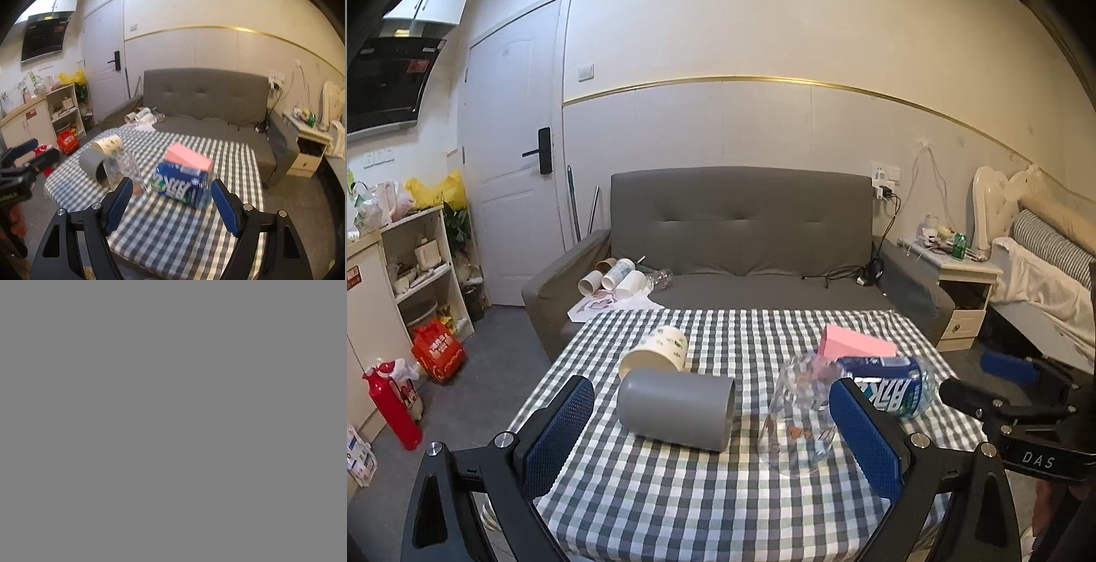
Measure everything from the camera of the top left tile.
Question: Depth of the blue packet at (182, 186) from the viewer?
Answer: 20.6 centimeters.

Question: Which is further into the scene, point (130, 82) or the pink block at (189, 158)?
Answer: Point (130, 82).

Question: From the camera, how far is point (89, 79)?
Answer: 156.1 centimeters.

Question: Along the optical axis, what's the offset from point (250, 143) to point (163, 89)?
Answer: 39.9 centimeters.

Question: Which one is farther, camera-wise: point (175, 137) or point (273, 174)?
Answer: Point (273, 174).

